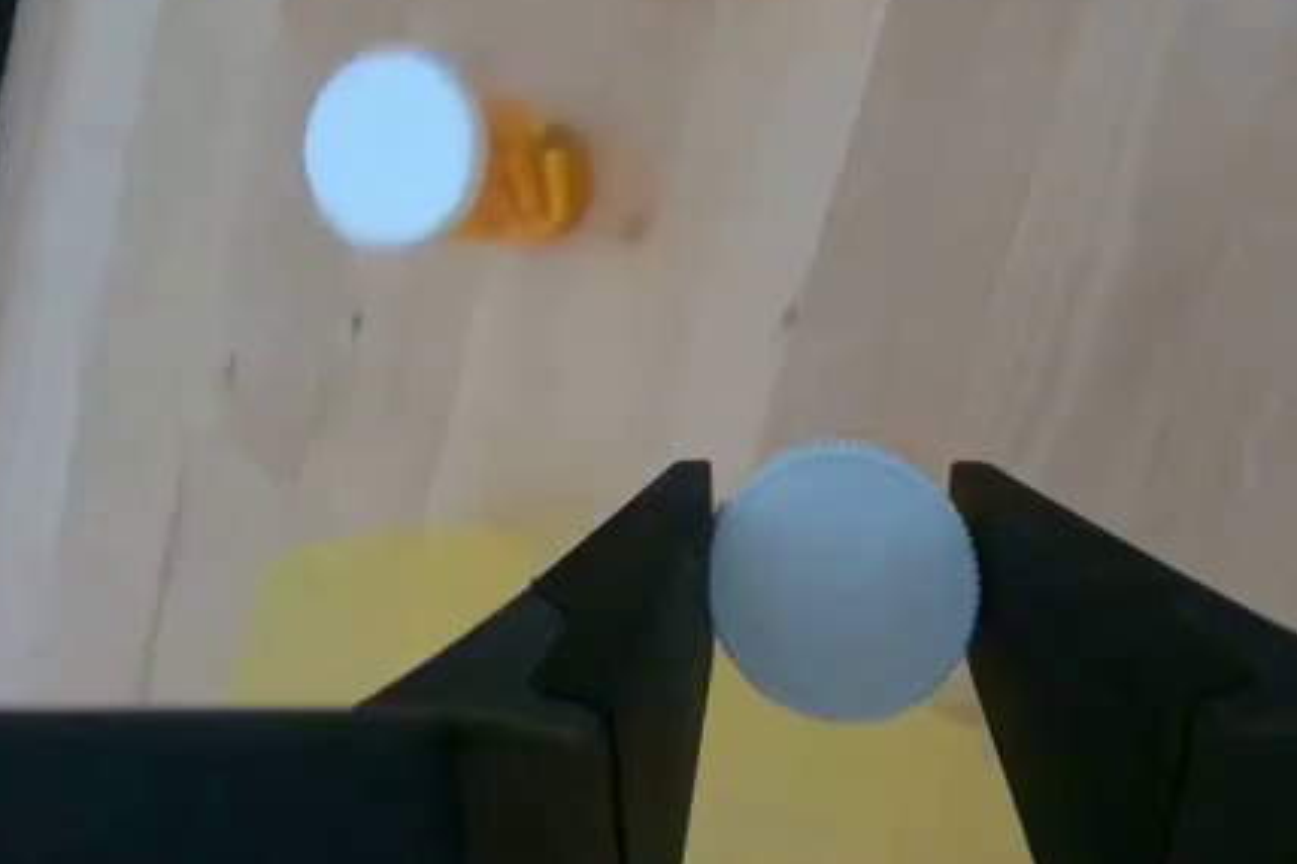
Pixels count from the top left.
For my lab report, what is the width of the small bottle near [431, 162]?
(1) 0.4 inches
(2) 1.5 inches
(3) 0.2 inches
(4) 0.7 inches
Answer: (2)
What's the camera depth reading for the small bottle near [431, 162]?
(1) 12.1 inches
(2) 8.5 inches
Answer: (2)
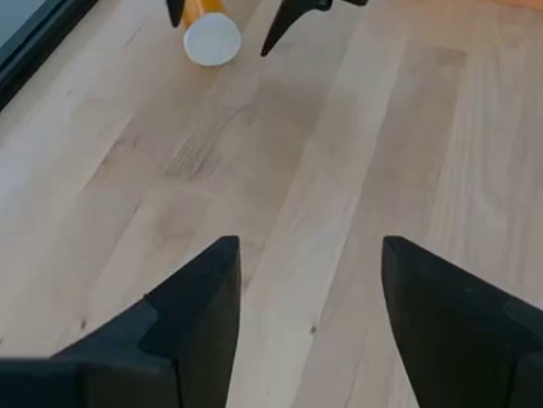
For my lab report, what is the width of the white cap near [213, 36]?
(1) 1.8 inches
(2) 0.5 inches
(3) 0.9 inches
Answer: (1)
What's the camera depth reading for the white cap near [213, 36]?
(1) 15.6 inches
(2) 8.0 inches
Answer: (1)
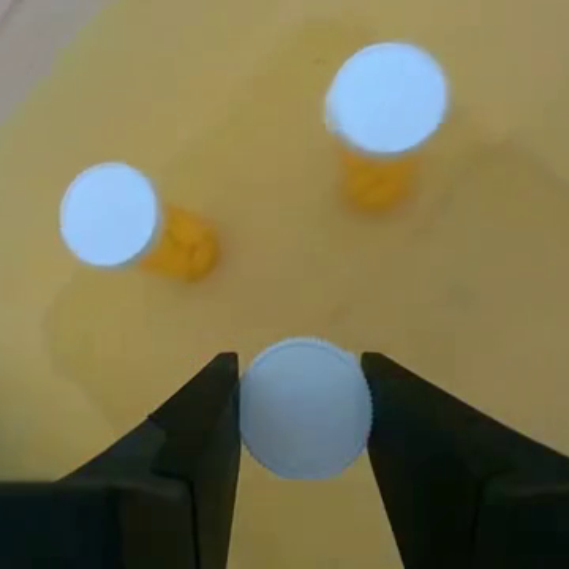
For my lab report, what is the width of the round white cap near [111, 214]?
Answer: 1.0 inches
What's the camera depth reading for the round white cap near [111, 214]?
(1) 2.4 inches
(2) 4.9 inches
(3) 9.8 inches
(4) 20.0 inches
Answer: (2)
